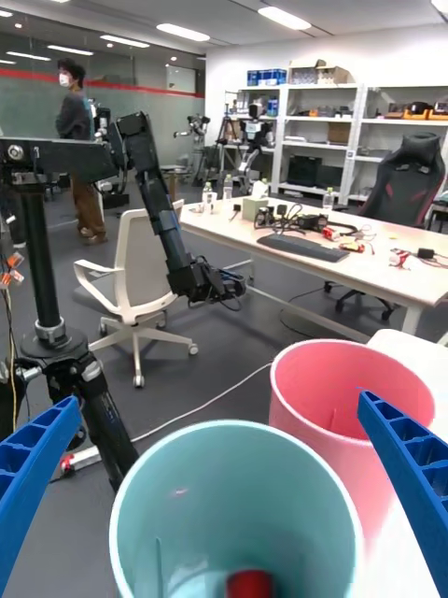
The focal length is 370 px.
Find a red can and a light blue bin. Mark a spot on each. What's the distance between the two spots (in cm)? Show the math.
Red can: pixel (250, 584), depth ≈ 33.0 cm
Light blue bin: pixel (232, 505), depth ≈ 33.3 cm
Offset in the image plane ≈ 7.3 cm
Depth offset = 33.3 − 33.0 = 0.3 cm
Straight-line distance = √(offset in the image plane² + depth offset²) = √(7.3² + 0.3²) = 7.3 cm
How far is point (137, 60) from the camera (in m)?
6.616
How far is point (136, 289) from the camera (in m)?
1.844
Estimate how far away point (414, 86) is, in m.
5.795
